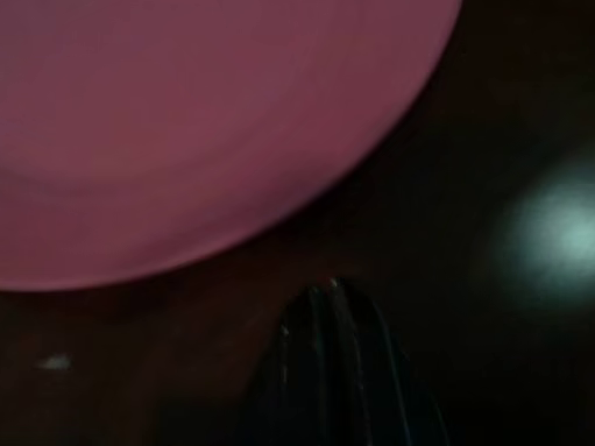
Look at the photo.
What is the true 3D distance from the spot at pixel (385, 227) to the spot at pixel (593, 188) (cm)? Digits only.
=> 5.0
What is the direct line distance between the spot at pixel (318, 324) and the spot at pixel (90, 271) (cm)? Digits only.
=> 5.3
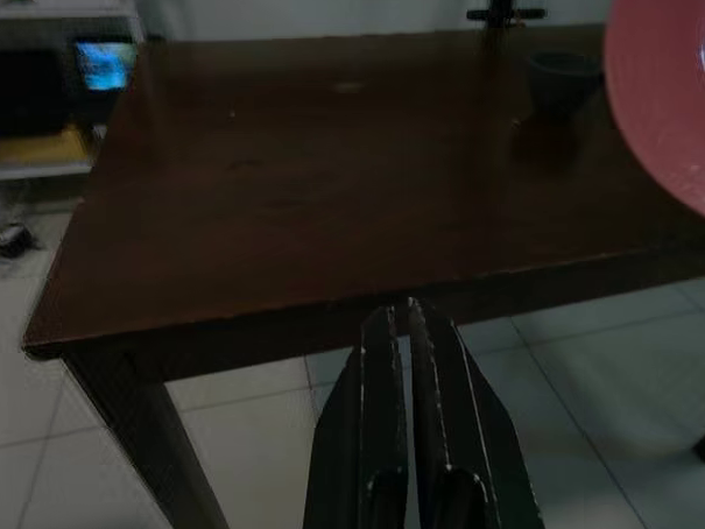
What is the true 3D distance from the spot at pixel (328, 464) to the spot at pixel (349, 468) (cm)? Digits only.
=> 0.4
What is the direct line distance between the spot at pixel (184, 235) and the spot at pixel (180, 475) (cm)? Digits only.
=> 20.1
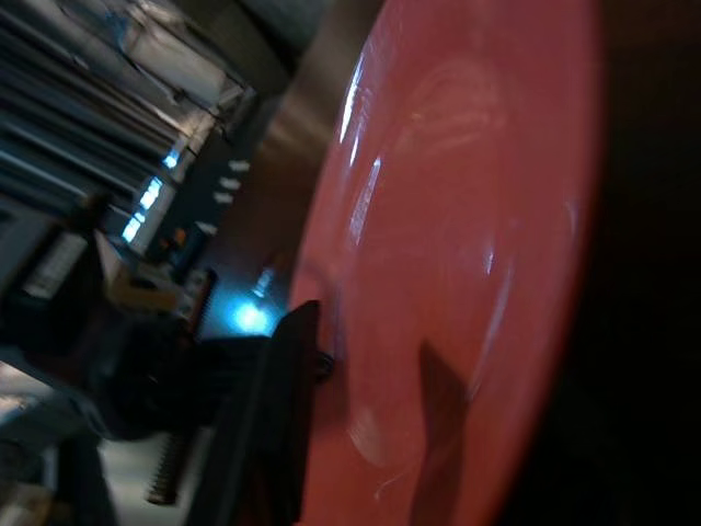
What is the true 3D distance from the spot at pixel (365, 402) to the spot at pixel (423, 385) (cm)? Digits only.
=> 3.6
What is the direct line distance between the spot at pixel (482, 359) and the spot at pixel (367, 121) (cm)? Digits only.
=> 15.7
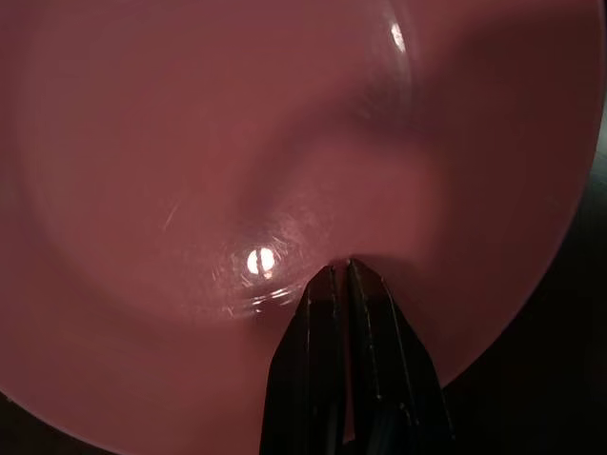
What is the true 3D distance from the spot at pixel (312, 289) to the spot at pixel (14, 286) (cm)? Digits only.
=> 8.5
What is the direct line distance between the spot at pixel (379, 366) and the spot at pixel (487, 153) (cm)? Digits only.
=> 5.7
